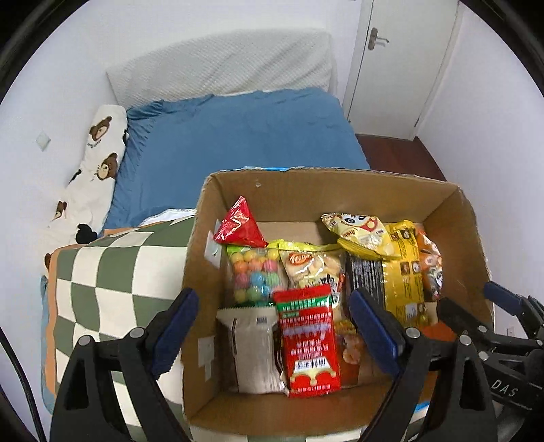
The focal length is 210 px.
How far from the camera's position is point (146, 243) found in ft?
0.868

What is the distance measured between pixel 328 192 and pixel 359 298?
153 millimetres

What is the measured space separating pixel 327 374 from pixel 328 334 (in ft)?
0.157

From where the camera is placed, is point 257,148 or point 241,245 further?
point 257,148

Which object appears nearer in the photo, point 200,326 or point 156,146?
point 200,326

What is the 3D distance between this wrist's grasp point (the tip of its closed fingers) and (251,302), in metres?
0.103

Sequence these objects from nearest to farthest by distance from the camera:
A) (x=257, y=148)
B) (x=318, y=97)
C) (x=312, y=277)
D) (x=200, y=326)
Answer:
1. (x=200, y=326)
2. (x=312, y=277)
3. (x=257, y=148)
4. (x=318, y=97)

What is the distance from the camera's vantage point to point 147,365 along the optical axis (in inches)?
2.14

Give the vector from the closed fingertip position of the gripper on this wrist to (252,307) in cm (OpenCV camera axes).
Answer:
(-2.1, 5.0, 8.6)

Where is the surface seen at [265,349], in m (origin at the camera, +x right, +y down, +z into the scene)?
(-0.007, 0.124, 0.192)

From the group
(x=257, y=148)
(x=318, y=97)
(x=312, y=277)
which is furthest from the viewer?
(x=318, y=97)

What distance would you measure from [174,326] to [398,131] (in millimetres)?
2176

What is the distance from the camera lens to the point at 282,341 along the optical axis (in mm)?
198

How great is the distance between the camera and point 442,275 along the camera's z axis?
206 mm

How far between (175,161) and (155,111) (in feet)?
1.876

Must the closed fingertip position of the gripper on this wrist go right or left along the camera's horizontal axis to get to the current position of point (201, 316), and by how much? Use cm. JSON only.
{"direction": "left", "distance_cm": 6.7}

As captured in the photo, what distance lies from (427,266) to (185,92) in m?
1.465

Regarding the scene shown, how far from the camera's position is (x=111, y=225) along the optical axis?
27.06 inches

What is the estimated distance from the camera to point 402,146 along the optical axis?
1.572 meters

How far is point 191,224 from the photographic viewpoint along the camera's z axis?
0.972ft

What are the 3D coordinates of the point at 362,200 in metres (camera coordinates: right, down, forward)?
(0.111, -0.036, 0.238)

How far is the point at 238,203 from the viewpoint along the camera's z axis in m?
0.235

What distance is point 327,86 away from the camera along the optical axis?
1.139 m

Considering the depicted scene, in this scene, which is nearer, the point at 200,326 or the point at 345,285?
the point at 200,326

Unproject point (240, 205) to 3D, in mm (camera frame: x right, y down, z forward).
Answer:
(-36, -28, 235)

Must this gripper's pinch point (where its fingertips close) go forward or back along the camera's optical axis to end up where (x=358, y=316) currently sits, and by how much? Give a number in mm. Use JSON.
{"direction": "back", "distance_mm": 35}

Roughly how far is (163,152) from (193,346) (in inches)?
37.74
